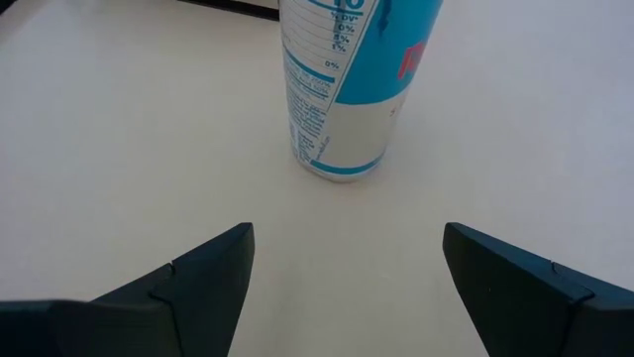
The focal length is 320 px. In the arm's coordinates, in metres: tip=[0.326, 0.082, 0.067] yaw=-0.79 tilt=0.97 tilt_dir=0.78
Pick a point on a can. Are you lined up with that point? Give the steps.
Can: at (353, 40)
Spot straight below the gripper: (341, 283)
Error right in the image ~ -0.001 m
Error up in the image ~ 0.043 m
Image right, in the arm's axes = (cos(yaw), sin(yaw)) = (cos(-0.79), sin(-0.79)) = (0.704, -0.710)
Image up, in the arm's axes = (-sin(yaw), cos(yaw)) = (0.710, 0.704)
Move = error right * image right + error up * image up = -0.001 * (0.704, -0.710) + 0.043 * (0.710, 0.704) = (0.030, 0.031) m
Target = tip + move = (0.326, 0.082) + (0.030, 0.031) = (0.356, 0.113) m
Distance to move = sqrt(0.030**2 + 0.031**2) = 0.043 m
Lined up (within 0.02 m)? 0.043 >= 0.02, so no
